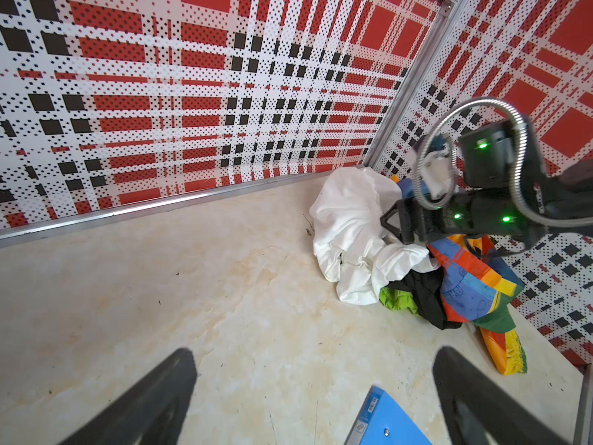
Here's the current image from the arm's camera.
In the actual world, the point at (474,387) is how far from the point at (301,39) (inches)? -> 20.9 in
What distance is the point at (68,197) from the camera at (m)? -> 0.440 m
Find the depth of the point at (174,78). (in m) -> 0.396 m
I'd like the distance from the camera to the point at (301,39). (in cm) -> 45.7 cm
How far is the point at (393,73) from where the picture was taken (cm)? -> 64.3 cm
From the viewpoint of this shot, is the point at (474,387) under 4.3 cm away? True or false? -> false
